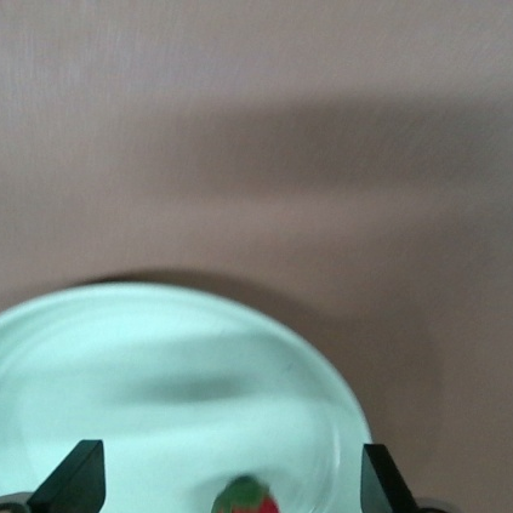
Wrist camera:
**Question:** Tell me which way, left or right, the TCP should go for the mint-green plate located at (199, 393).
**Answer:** left

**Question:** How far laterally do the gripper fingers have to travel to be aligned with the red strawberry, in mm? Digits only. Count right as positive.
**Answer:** 1

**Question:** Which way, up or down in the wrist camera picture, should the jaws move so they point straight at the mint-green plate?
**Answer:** up

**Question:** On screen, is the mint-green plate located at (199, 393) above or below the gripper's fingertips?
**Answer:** above

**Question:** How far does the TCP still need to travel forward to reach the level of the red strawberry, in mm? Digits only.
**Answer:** 57

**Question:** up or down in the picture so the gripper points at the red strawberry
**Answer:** down

